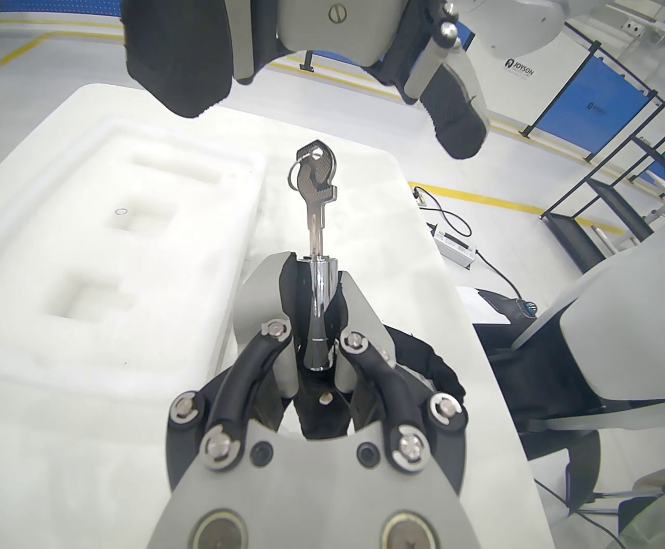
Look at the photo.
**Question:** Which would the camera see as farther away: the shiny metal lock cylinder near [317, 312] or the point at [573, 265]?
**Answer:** the point at [573, 265]

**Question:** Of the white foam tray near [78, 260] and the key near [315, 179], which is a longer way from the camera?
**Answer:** the white foam tray

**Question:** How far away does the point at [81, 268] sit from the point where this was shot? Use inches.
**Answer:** roughly 7.5 inches

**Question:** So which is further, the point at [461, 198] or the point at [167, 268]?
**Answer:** the point at [461, 198]

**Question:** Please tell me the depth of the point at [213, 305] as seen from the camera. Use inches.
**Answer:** roughly 7.8 inches

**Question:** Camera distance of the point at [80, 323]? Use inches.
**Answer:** roughly 6.6 inches

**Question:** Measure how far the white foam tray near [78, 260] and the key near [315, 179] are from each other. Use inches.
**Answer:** roughly 8.3 inches

